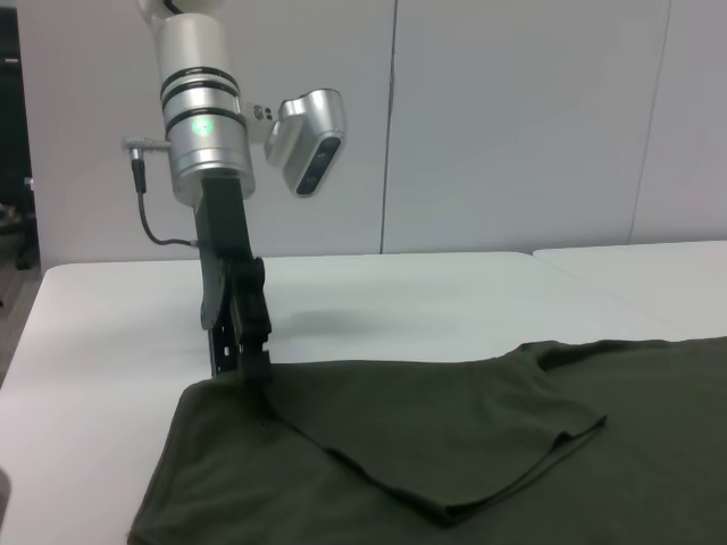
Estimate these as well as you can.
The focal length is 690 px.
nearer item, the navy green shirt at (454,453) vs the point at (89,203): The navy green shirt at (454,453)
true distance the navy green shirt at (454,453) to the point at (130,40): 57.5 cm
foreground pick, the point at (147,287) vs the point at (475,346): The point at (475,346)
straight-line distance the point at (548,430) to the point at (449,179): 51.2 cm
